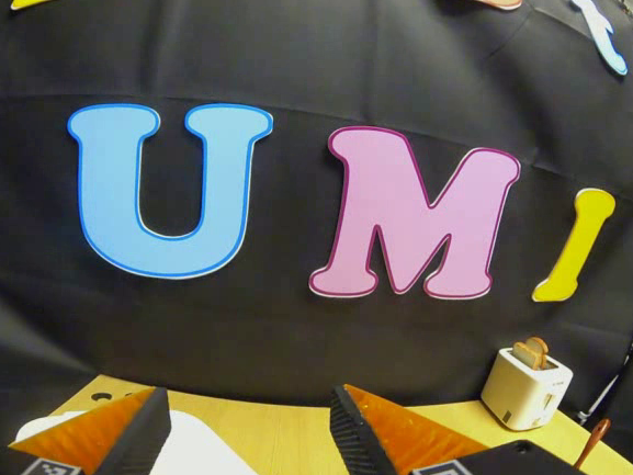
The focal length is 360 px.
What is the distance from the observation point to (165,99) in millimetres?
476

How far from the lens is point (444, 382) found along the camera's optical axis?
2.284 feet

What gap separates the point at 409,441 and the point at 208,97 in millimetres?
544

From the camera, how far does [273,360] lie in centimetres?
62.1

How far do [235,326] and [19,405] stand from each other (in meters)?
0.632

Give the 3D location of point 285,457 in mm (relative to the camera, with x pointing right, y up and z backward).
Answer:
(-32, -431, -493)

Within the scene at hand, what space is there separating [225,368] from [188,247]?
0.290 metres

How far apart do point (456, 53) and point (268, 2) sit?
34.6cm

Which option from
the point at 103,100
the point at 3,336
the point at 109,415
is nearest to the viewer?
the point at 109,415

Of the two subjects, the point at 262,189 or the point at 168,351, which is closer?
the point at 262,189

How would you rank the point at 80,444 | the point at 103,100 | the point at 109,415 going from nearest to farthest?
the point at 80,444
the point at 109,415
the point at 103,100

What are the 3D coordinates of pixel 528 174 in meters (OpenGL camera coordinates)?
(0.417, 0.131, -0.583)

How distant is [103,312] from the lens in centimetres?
55.0

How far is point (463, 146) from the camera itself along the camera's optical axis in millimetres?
553

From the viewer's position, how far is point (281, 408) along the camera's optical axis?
2.123ft

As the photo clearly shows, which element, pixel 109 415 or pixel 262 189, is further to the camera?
pixel 262 189

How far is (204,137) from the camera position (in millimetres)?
493

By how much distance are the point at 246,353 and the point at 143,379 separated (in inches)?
10.11

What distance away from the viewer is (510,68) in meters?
0.534

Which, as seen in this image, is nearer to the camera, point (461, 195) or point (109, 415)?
point (109, 415)

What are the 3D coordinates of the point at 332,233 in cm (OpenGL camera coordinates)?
(2.7, 0.8, -55.6)

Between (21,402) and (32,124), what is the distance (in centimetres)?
73.3

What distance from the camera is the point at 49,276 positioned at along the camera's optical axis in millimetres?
513
